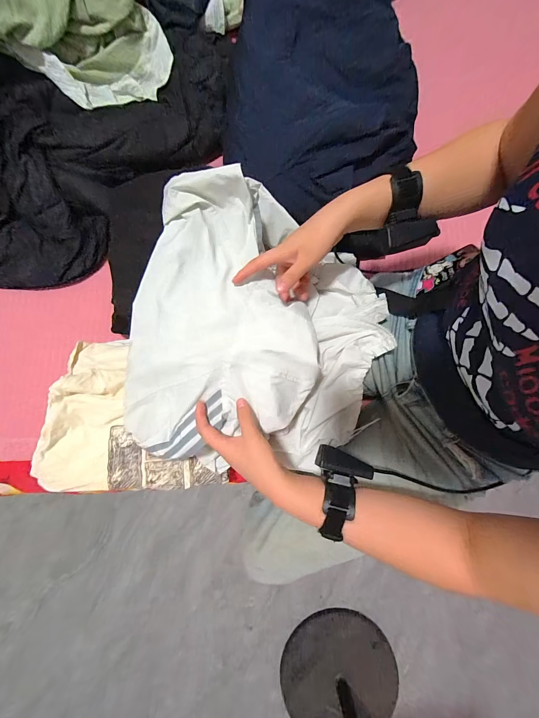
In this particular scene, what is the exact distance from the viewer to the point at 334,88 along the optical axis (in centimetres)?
48.1

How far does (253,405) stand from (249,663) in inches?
42.01

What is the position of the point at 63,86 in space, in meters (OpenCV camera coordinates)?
(-0.401, -0.531, 0.551)

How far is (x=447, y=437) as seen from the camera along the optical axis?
394 millimetres

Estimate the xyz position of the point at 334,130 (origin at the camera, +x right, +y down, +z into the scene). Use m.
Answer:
(0.100, -0.354, 0.439)

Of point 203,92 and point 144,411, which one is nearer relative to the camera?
point 144,411

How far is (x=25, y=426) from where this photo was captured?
0.528 metres

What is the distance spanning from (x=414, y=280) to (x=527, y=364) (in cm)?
29.7

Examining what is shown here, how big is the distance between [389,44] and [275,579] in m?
0.919

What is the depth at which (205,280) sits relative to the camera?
42.7 cm

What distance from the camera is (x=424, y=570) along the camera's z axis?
0.950ft

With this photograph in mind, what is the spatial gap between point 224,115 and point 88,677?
163.0 cm

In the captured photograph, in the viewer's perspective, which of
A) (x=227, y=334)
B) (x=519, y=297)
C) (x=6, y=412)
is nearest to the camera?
(x=519, y=297)

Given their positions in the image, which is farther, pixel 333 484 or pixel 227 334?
pixel 227 334

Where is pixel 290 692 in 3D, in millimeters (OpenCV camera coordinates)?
(68, 1073, 910)

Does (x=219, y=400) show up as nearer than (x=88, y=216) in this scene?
Yes

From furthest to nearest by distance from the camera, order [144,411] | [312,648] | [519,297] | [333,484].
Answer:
1. [312,648]
2. [144,411]
3. [333,484]
4. [519,297]

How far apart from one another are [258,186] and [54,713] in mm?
1611

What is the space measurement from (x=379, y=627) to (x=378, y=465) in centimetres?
89.9

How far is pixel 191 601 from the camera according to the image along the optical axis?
94.3cm

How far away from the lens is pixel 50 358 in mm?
567

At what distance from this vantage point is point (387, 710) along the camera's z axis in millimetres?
907

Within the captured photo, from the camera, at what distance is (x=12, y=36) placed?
48.8 cm
